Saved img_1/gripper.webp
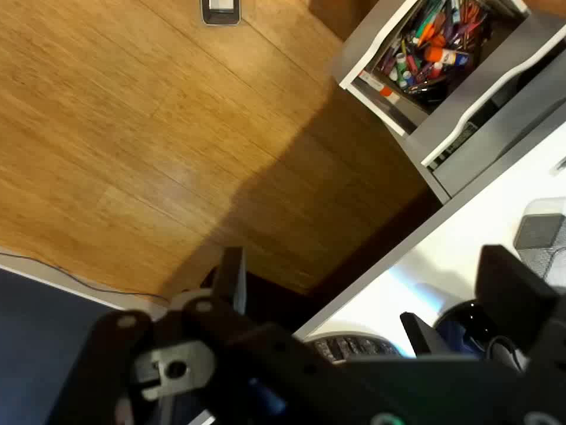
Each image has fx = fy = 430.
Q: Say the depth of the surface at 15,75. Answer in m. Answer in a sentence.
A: Its depth is about 1.24 m.
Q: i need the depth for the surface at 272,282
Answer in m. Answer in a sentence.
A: It's 1.72 m away.
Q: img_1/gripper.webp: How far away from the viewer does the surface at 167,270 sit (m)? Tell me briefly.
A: Roughly 1.65 m.
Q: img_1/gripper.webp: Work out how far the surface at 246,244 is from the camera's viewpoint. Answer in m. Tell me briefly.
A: Close to 1.61 m.
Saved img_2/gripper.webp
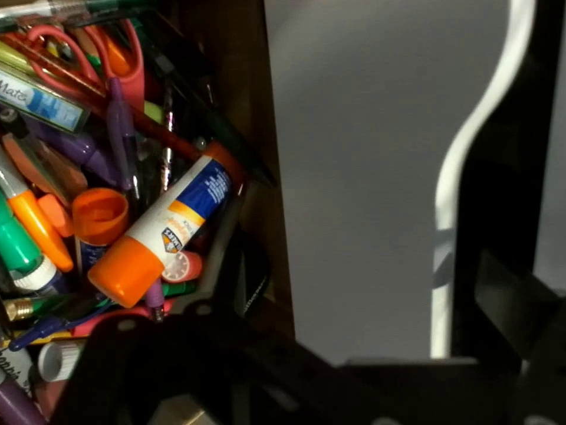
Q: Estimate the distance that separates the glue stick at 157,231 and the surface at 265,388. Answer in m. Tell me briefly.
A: roughly 0.15 m
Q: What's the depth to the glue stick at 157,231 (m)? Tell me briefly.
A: Close to 0.22 m.
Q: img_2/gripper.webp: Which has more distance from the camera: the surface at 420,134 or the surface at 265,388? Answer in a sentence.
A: The surface at 420,134 is the farther one.
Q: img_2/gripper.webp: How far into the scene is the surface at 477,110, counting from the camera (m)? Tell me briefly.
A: 0.14 m, roughly.
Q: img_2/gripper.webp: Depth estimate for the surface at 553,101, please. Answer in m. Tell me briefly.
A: Close to 0.15 m.
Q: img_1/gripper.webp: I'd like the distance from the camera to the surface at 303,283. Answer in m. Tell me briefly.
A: Estimated at 1.73 m.
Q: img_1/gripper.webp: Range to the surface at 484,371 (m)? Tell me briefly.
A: About 0.09 m from the camera.
